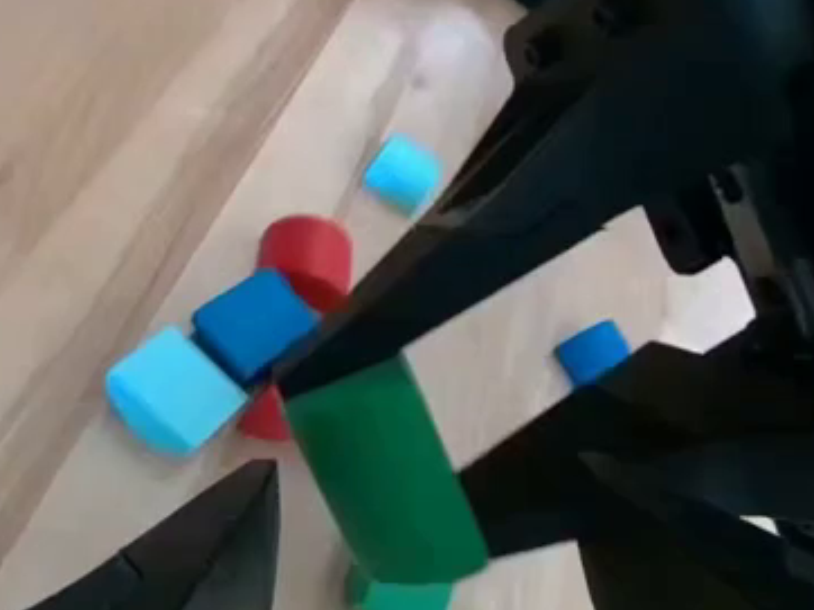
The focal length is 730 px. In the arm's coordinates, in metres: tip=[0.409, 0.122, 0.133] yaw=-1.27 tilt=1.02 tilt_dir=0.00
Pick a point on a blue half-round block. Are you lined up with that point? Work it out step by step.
Blue half-round block: at (176, 399)
Where the gripper would land, going straight down: (415, 484)
Error right in the image ≈ -0.016 m
Error up in the image ≈ 0.072 m
Image right, in the arm's axes = (cos(yaw), sin(yaw)) = (cos(-1.27), sin(-1.27)) = (0.296, -0.955)
Image up, in the arm's axes = (-sin(yaw), cos(yaw)) = (0.955, 0.296)
Move = error right · image right + error up · image up = -0.016 · (0.296, -0.955) + 0.072 · (0.955, 0.296) = (0.064, 0.037) m
Target = tip + move = (0.409, 0.122) + (0.064, 0.037) = (0.473, 0.159) m
Length of the move = √(0.064² + 0.037²) = 0.074 m
Lined up (within 0.02 m)? 0.074 ≥ 0.02, so no
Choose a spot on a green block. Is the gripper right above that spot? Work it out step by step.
Green block: at (360, 424)
Where the gripper would land, going straight down: (415, 484)
Error right in the image ≈ -0.011 m
Error up in the image ≈ 0.006 m
Image right, in the arm's axes = (cos(yaw), sin(yaw)) = (cos(-1.27), sin(-1.27)) = (0.296, -0.955)
Image up, in the arm's axes = (-sin(yaw), cos(yaw)) = (0.955, 0.296)
Move = error right · image right + error up · image up = -0.011 · (0.296, -0.955) + 0.006 · (0.955, 0.296) = (0.002, 0.012) m
Target = tip + move = (0.409, 0.122) + (0.002, 0.012) = (0.411, 0.134) m
Length of the move = √(0.002² + 0.012²) = 0.012 m
Lined up (within 0.02 m)? 0.012 < 0.02, so yes
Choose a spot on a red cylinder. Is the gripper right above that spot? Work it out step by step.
Red cylinder: at (306, 248)
Where the gripper would land, going straight down: (415, 484)
Error right in the image ≈ 0.024 m (as if seen from straight overhead; perspective puts the point's pixel left of the landing spot)
Error up in the image ≈ 0.148 m
Image right, in the arm's axes = (cos(yaw), sin(yaw)) = (cos(-1.27), sin(-1.27)) = (0.296, -0.955)
Image up, in the arm's axes = (-sin(yaw), cos(yaw)) = (0.955, 0.296)
Move = error right · image right + error up · image up = 0.024 · (0.296, -0.955) + 0.148 · (0.955, 0.296) = (0.148, 0.021) m
Target = tip + move = (0.409, 0.122) + (0.148, 0.021) = (0.557, 0.143) m
Length of the move = √(0.148² + 0.021²) = 0.149 m
Lined up (within 0.02 m)? 0.149 ≥ 0.02, so no
